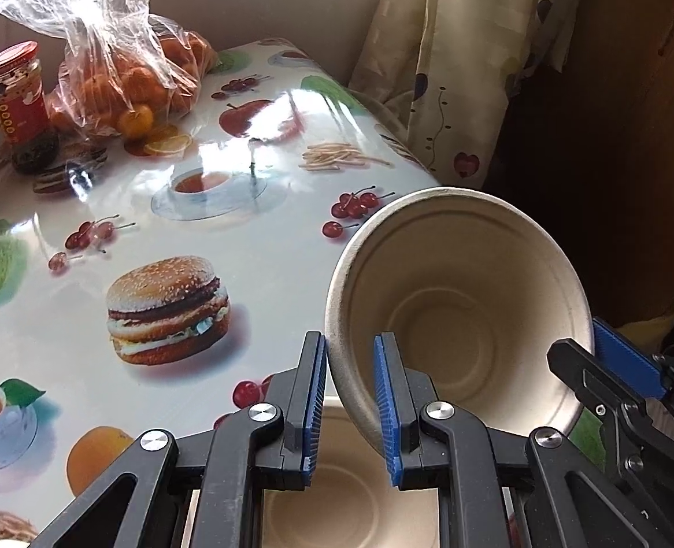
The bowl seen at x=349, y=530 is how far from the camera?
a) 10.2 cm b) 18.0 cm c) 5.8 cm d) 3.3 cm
b)

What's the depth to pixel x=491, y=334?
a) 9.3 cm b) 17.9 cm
b)

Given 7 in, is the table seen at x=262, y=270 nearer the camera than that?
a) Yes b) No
b)

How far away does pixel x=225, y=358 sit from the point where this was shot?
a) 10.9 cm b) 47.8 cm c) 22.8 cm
c)

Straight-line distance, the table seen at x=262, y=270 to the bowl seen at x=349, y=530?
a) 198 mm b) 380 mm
a)

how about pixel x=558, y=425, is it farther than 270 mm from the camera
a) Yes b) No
b)

